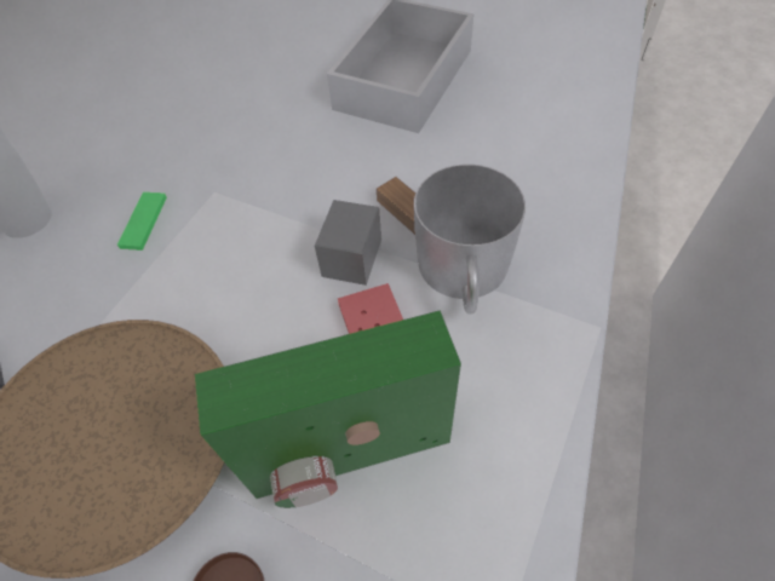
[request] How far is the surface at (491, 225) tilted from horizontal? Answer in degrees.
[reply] 85°
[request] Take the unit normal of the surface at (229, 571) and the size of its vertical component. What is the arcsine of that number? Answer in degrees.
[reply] 90°
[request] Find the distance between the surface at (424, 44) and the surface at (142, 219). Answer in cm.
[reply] 44.2 centimeters
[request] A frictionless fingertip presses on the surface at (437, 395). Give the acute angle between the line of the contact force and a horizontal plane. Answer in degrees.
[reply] 0°
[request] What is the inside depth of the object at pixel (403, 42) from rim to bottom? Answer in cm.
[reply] 4.7 centimeters
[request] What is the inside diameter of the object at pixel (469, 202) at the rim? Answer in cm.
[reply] 9.5 centimeters
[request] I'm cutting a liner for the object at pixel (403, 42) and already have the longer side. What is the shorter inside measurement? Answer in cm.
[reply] 10.7 centimeters
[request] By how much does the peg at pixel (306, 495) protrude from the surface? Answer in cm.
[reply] 1.9 centimeters
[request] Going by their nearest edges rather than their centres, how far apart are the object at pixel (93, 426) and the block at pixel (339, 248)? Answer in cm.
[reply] 12.6 centimeters
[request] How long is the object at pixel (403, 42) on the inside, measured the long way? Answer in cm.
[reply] 17.0 centimeters
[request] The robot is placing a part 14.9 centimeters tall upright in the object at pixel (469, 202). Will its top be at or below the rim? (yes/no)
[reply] No
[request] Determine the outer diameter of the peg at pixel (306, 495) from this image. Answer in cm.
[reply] 4.7 centimeters
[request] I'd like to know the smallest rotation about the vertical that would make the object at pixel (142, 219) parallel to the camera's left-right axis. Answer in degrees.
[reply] 83°
